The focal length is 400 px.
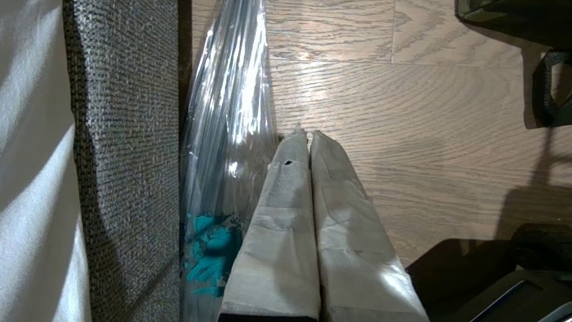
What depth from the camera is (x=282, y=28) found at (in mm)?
534

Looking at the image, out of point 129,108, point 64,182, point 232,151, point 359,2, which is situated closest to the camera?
point 64,182

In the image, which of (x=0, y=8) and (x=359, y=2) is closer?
(x=0, y=8)

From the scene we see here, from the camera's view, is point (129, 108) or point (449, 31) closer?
point (129, 108)

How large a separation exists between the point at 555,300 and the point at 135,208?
0.340m

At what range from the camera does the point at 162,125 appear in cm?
35.9

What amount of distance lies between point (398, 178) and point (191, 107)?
293 mm

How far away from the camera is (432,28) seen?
0.536 m

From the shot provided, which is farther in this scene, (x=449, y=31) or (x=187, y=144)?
(x=449, y=31)

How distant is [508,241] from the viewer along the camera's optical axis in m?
0.572

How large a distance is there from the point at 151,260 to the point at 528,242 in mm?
468

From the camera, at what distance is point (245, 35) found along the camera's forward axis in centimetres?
50.1

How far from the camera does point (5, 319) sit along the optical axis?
0.511ft

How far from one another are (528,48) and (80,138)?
55.4 centimetres

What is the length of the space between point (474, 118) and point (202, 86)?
0.363 meters

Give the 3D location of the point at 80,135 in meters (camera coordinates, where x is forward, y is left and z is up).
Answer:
(0.229, 0.120, 0.015)

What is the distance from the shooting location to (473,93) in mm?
547

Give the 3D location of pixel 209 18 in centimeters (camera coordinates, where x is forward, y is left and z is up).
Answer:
(52.9, 10.3, 18.7)

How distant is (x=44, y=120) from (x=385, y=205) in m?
0.461

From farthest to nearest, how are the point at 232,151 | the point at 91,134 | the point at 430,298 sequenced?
the point at 430,298
the point at 232,151
the point at 91,134

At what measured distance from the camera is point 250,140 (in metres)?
0.491

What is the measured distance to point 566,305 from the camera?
1.043ft

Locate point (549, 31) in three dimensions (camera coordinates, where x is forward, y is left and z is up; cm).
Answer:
(48.8, -31.1, 15.2)
